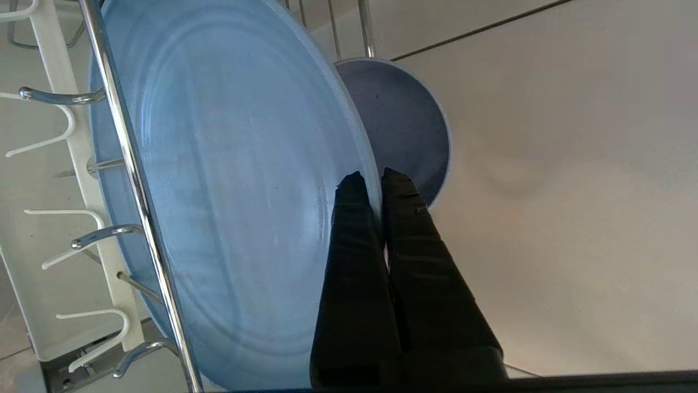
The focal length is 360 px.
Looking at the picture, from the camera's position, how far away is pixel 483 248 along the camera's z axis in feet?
1.099

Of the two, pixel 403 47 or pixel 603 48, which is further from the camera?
pixel 403 47

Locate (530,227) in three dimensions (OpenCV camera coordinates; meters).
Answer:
(0.151, 0.022, 0.295)

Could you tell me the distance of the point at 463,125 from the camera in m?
0.313

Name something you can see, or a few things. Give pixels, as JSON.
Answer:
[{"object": "pale-blue plate", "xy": [229, 191]}, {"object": "small blue bowl", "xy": [403, 120]}]

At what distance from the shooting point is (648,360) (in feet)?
0.845

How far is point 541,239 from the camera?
0.954ft

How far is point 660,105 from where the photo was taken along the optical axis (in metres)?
0.212

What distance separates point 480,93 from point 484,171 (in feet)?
0.220

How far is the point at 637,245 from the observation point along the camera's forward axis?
0.242 meters

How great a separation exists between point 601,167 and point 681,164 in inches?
1.61

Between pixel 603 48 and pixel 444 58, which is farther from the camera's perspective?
pixel 444 58

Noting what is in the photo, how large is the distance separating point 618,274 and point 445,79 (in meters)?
0.203

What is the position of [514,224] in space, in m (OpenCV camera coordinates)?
(0.142, 0.020, 0.305)

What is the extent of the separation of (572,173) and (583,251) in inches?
2.44

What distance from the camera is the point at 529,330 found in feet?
1.064

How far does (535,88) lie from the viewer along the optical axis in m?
0.261

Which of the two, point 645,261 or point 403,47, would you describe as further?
point 403,47
